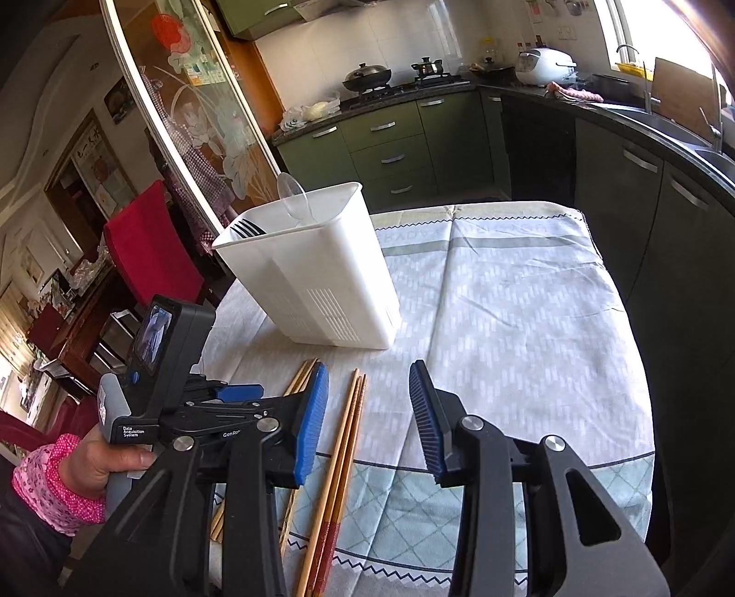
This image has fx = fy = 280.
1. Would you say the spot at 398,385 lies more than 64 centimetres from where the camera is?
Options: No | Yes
No
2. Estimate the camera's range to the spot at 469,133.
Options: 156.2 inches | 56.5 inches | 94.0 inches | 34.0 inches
56.5 inches
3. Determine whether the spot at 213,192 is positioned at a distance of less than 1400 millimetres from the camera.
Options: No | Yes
Yes
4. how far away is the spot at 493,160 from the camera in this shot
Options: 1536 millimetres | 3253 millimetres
1536 millimetres
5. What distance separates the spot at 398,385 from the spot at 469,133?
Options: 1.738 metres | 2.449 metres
1.738 metres
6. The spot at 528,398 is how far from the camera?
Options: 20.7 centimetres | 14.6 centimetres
20.7 centimetres
